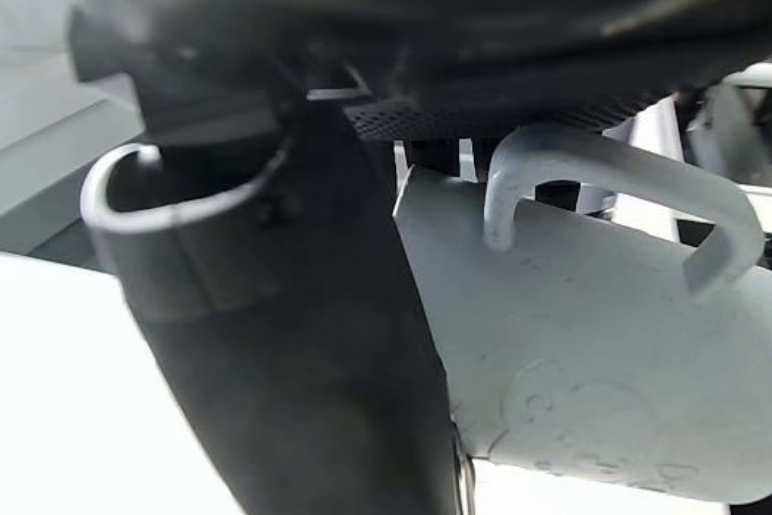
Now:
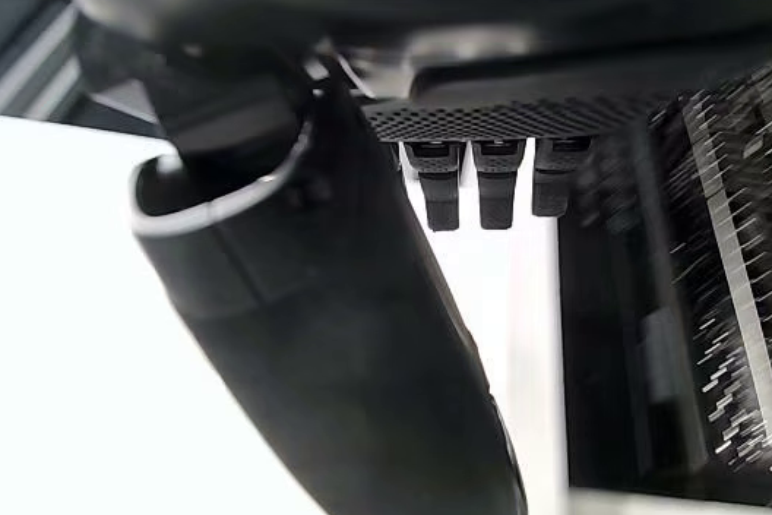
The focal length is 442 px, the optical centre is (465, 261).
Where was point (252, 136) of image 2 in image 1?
on the gripper
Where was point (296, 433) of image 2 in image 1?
on the gripper
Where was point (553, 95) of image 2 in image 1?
on the gripper
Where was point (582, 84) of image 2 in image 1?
on the gripper
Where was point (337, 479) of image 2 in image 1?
on the gripper
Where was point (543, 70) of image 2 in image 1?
on the gripper
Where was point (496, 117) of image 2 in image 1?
on the gripper
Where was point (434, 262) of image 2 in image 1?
moved
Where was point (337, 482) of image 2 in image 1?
on the gripper
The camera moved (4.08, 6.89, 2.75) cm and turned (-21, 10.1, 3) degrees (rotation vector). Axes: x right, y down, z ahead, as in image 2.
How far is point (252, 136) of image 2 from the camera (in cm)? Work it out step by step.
Match in image 1: it moves with the camera, so can't triangulate
Depth ≈ 5.3 cm
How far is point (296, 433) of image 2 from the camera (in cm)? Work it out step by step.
Match in image 1: it moves with the camera, so can't triangulate
Depth ≈ 6.6 cm
